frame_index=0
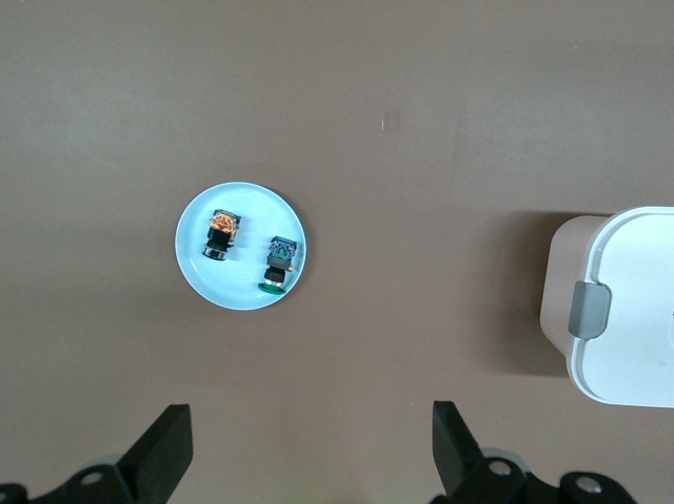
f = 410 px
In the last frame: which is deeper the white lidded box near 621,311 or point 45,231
point 45,231
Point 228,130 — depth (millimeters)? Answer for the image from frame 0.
566 millimetres
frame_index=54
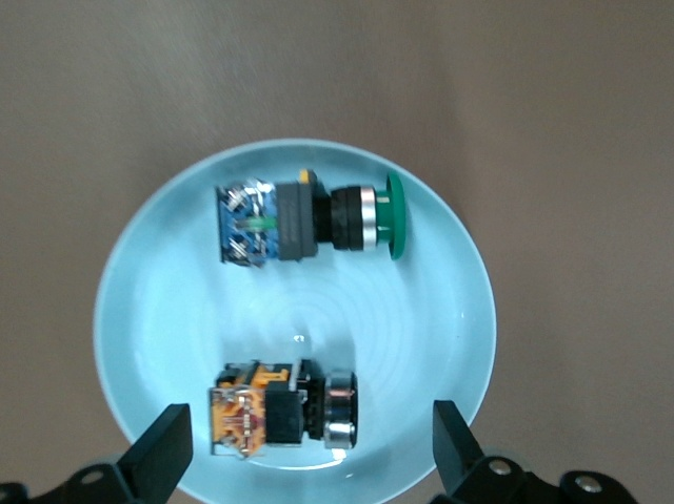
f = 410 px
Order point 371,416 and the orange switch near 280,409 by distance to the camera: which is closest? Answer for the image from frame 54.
the orange switch near 280,409
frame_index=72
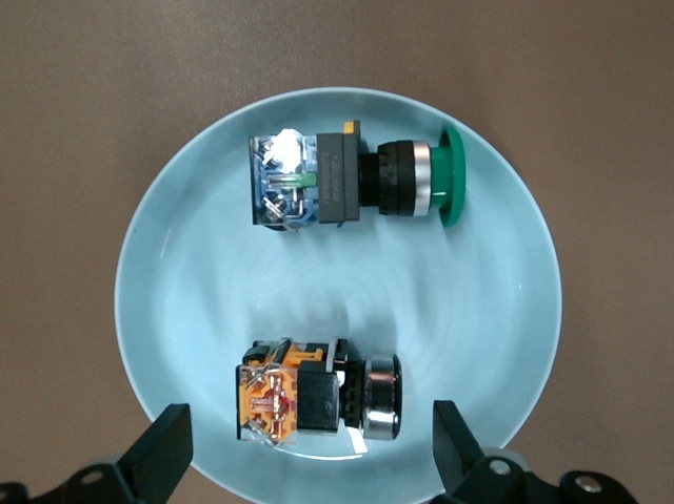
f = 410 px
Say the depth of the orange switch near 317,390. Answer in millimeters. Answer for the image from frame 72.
163 millimetres
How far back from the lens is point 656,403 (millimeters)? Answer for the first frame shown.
484 millimetres
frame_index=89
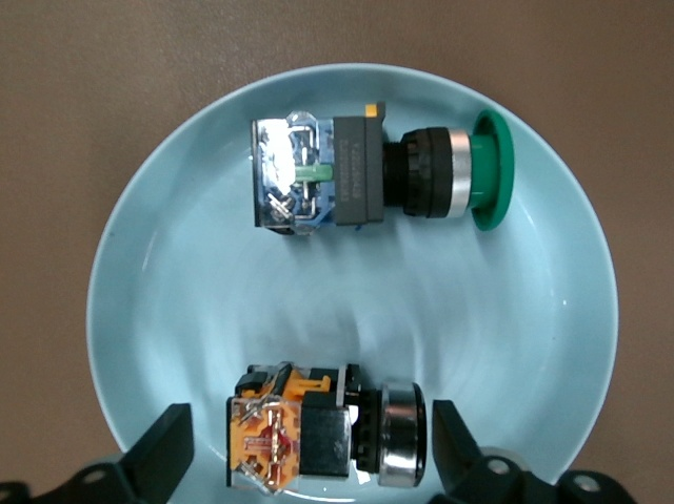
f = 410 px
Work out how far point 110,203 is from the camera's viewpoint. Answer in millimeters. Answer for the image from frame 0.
586 millimetres
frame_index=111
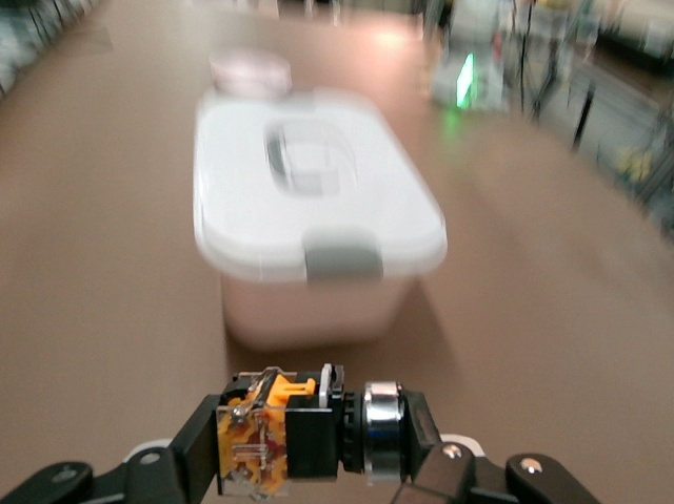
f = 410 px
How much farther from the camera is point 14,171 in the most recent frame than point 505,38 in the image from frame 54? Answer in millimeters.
406 millimetres
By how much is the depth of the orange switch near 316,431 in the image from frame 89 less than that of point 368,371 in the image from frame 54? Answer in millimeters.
78 millimetres
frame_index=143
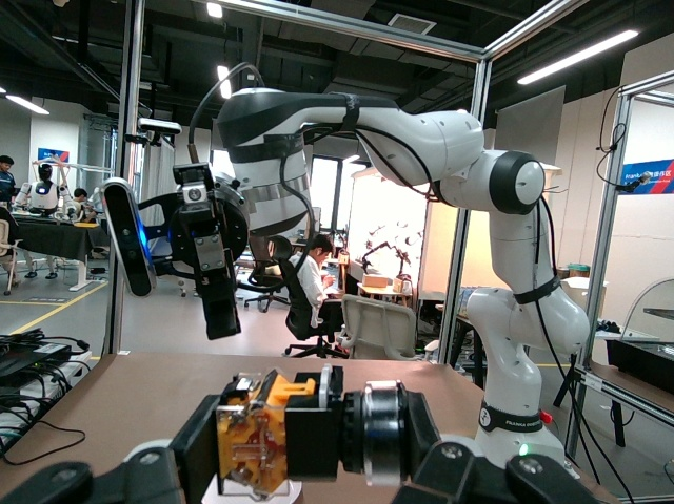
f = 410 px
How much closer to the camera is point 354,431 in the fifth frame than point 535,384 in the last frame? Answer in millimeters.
705 millimetres
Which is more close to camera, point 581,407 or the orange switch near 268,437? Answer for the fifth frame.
the orange switch near 268,437
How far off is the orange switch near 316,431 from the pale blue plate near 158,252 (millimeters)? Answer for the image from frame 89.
86 millimetres
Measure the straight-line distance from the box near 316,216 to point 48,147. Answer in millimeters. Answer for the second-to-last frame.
547 millimetres
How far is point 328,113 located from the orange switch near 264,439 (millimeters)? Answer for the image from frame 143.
447 millimetres
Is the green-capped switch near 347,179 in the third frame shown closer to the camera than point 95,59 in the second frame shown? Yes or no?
yes
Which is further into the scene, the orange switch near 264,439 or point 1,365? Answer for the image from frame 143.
point 1,365
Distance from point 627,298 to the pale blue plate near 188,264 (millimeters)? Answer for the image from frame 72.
203 millimetres
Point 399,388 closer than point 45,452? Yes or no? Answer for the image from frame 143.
yes
